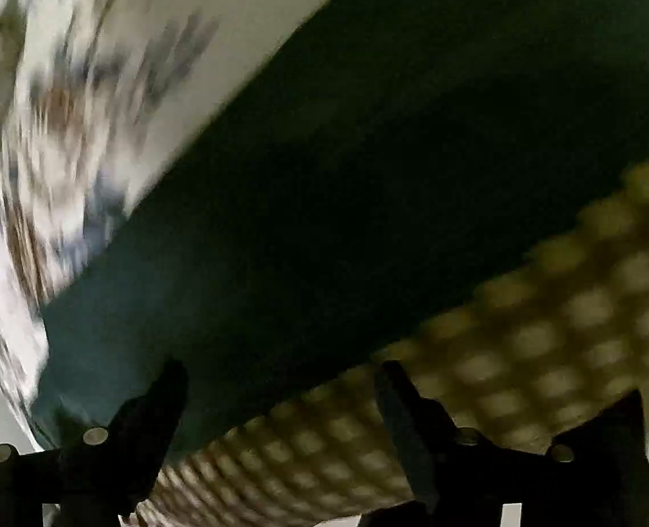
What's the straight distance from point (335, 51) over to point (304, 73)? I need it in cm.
1.3

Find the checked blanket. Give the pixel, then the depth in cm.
(540, 321), 9.2 cm

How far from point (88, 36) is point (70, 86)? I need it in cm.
3.1

